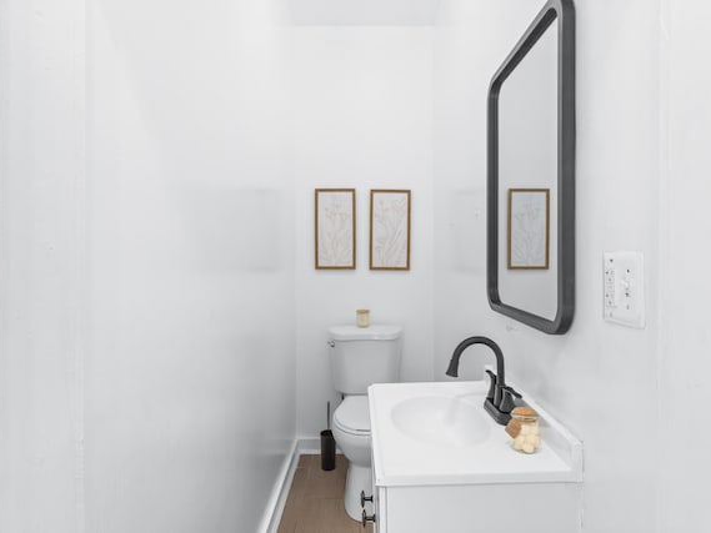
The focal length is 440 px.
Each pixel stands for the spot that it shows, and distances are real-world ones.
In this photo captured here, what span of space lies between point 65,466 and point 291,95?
84.6 inches

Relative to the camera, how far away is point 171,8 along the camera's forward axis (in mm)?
916

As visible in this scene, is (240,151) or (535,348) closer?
(535,348)

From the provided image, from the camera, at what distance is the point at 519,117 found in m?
1.20

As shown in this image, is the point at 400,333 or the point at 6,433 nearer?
the point at 6,433

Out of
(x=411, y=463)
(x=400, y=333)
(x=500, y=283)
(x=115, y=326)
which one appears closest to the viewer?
(x=115, y=326)

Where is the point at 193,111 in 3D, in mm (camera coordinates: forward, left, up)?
(1040, 380, 363)

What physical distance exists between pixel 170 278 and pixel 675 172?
905 millimetres

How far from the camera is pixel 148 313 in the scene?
0.83m

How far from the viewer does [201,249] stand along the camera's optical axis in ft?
3.61

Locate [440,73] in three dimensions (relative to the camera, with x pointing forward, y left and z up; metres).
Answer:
(2.27, -0.44, 1.00)

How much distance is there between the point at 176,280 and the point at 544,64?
38.5 inches

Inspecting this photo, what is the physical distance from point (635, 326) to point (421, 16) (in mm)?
2223

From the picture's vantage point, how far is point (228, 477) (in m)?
1.28

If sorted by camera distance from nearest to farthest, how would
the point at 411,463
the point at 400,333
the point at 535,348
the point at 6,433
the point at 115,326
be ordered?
1. the point at 6,433
2. the point at 115,326
3. the point at 411,463
4. the point at 535,348
5. the point at 400,333

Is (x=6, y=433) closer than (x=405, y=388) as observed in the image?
Yes

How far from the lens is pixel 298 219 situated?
250 centimetres

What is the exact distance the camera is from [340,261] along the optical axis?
2495 millimetres

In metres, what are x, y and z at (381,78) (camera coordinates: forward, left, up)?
(2.48, -0.15, 1.06)

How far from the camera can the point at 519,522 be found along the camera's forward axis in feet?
2.94

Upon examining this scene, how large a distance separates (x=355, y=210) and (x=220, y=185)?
131 centimetres

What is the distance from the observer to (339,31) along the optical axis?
8.13 feet

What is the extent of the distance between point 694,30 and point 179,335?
3.37 ft
